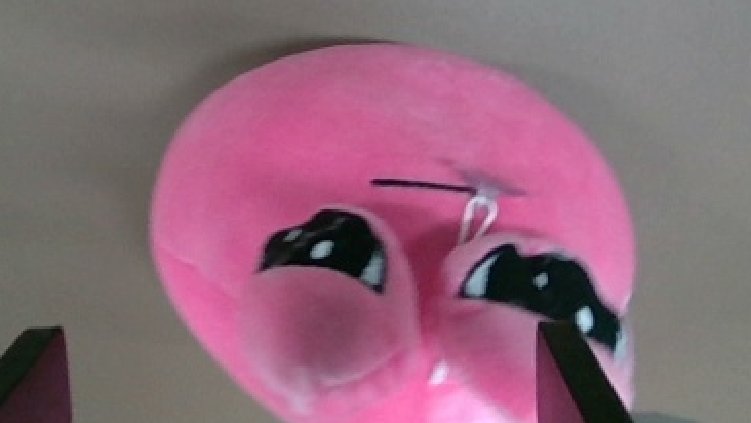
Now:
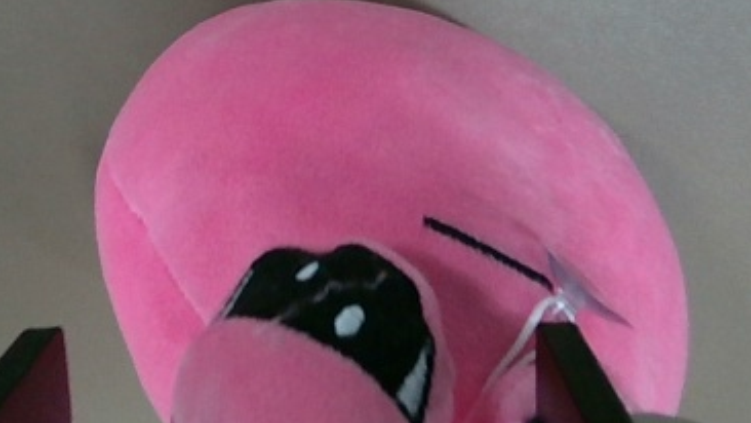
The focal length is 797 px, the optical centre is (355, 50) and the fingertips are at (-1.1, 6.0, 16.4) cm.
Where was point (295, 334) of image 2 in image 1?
[289, 267]
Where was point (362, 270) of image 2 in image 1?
[325, 221]
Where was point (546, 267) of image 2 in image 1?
[466, 181]
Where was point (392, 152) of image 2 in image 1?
[335, 147]
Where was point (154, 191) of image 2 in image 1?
[192, 240]
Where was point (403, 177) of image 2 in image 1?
[347, 160]
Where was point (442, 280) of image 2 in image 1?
[394, 214]
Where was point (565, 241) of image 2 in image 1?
[476, 159]
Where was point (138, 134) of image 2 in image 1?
[169, 208]
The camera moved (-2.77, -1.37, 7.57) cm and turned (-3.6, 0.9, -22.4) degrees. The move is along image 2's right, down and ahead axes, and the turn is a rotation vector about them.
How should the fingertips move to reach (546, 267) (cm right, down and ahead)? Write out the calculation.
Match in image 1: (466, 181)
Lens distortion: small
Corrected for the turn = (466, 181) rotated by (3.6, -0.9, 22.4) degrees = (405, 161)
Disparity in x = 405 - 546 = -141 px
Pixels from centre = 405 - 355 = 50 px
Depth = (focal length * move right - pixels from centre * move ahead) / disparity = (797 * (-2.77) - 50 * 7.57) / (-141) = (-2207.69 - 378.5) / (-141) = -2586.19 / (-141) = 18.3 cm
Right of the camera = (x - centre x) * depth / focal length = (546 - 355) * 18.3 / 797 = 4.4 cm
Down from the camera = (y - centre y) * depth / focal length = (267 - 50) * 18.3 / 797 = 5.0 cm
From the fingertips = (right, down, depth) - fingertips = (4.4, 5.0, 18.3) - (-1.1, 6.0, 16.4) = (5.5, -1.0, 1.9) cm
Between the fingers? no
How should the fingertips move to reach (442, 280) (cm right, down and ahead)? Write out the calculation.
Match in image 1: (394, 214)
Lens distortion: small
Corrected for the turn = (394, 214) rotated by (3.6, -0.9, 22.4) degrees = (326, 164)
Disparity in x = 326 - 442 = -116 px
Pixels from centre = 326 - 355 = -29 px
Depth = (focal length * move right - pixels from centre * move ahead) / disparity = (797 * (-2.77) - (-29) * 7.57) / (-116) = (-2207.69 - (-219.53)) / (-116) = -1988.16 / (-116) = 17.1 cm
Right of the camera = (x - centre x) * depth / focal length = (442 - 355) * 17.1 / 797 = 1.9 cm
Down from the camera = (y - centre y) * depth / focal length = (280 - 50) * 17.1 / 797 = 4.9 cm
From the fingertips = (right, down, depth) - fingertips = (1.9, 4.9, 17.1) - (-1.1, 6.0, 16.4) = (3.0, -1.1, 0.7) cm
Between the fingers? maybe
